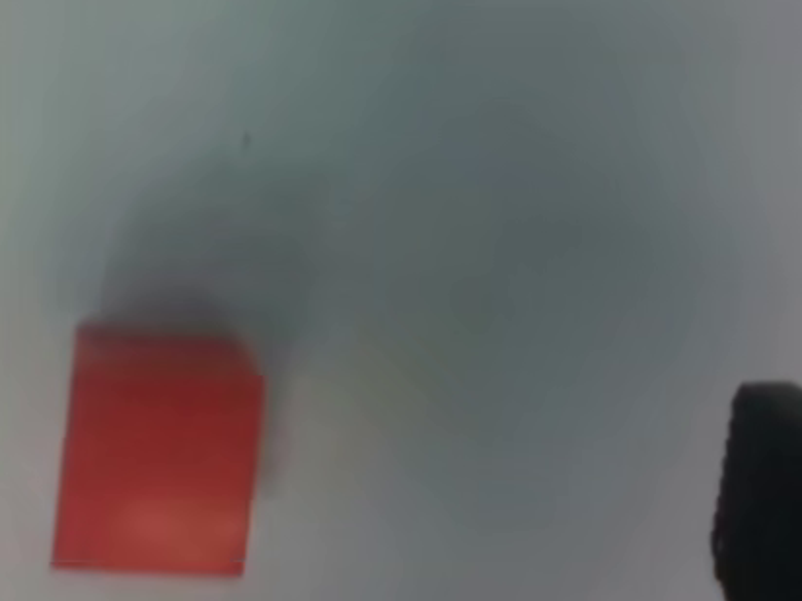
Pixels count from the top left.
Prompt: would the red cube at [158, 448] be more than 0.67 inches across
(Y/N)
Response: Y

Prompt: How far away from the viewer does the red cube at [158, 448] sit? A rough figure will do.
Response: 10 inches

